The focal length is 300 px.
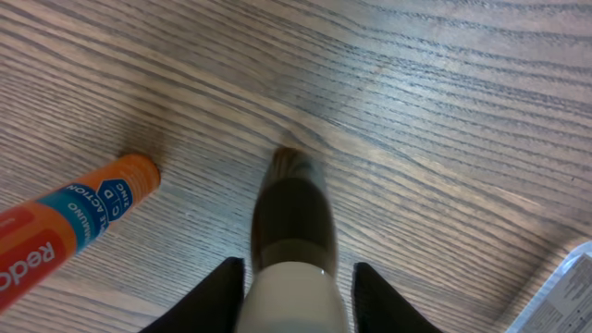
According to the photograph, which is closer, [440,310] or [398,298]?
[398,298]

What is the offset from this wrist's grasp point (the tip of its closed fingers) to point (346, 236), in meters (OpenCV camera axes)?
(0.031, 0.009, 0.090)

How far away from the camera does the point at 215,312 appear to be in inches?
2.62

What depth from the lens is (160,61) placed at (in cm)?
15.8

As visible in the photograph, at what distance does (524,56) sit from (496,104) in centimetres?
2.6

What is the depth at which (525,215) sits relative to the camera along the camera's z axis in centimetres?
17.8

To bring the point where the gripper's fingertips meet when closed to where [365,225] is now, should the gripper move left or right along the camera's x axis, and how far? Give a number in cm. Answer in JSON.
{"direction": "right", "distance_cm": 4.2}

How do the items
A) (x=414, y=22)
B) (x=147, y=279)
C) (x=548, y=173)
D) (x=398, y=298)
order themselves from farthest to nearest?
(x=147, y=279)
(x=548, y=173)
(x=414, y=22)
(x=398, y=298)

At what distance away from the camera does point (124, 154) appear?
0.17 m

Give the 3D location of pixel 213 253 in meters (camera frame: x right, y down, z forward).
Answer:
(-0.054, 0.055, 0.192)

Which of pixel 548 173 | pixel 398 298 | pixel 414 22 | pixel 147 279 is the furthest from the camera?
pixel 147 279

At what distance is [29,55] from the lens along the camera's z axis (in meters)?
0.16

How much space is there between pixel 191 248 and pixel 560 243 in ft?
0.75

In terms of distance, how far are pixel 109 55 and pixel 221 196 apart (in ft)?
0.32

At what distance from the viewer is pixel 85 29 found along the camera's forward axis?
6.09 inches

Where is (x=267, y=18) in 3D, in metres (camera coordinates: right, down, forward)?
(-0.015, -0.075, 0.151)

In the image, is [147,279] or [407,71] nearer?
[407,71]

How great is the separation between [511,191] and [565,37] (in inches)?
3.27

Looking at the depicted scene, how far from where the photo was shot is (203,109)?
16.5 cm

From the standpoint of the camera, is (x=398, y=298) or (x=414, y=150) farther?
(x=414, y=150)

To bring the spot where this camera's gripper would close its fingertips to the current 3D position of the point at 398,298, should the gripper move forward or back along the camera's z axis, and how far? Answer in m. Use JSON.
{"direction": "back", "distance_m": 0.026}

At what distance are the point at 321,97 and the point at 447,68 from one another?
0.219ft

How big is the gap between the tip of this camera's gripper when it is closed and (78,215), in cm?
8.9

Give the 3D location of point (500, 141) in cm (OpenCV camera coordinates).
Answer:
(11.3, -1.5, 16.5)

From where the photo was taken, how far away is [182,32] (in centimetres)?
15.4

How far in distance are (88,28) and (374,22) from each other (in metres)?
0.15

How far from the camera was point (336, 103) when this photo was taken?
162mm
